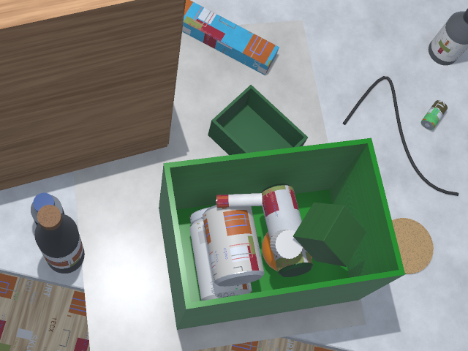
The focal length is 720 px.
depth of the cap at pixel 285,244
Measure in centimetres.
I'd estimate 101.5 cm.
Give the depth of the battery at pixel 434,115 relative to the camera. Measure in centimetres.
Around 128.3 cm.
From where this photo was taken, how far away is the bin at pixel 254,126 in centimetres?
Its depth is about 125.6 cm.
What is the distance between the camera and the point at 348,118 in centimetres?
It's 128.1 cm away.
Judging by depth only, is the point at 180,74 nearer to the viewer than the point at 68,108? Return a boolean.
false
